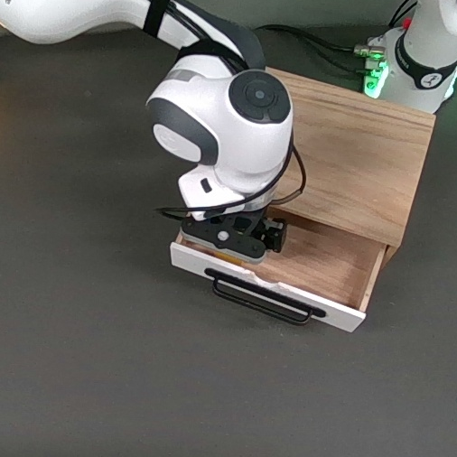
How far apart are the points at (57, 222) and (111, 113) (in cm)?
27.4
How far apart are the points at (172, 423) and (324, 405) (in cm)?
26.7
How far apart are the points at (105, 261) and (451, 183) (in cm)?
70.4
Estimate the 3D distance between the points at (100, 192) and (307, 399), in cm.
56.9
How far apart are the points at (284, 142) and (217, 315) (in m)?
0.487
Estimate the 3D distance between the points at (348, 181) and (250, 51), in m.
0.330
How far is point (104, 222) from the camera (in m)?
1.175
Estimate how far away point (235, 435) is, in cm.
102.0
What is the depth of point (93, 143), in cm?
123.6
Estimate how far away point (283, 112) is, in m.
0.630
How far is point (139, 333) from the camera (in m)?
1.092
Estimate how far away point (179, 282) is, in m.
1.123
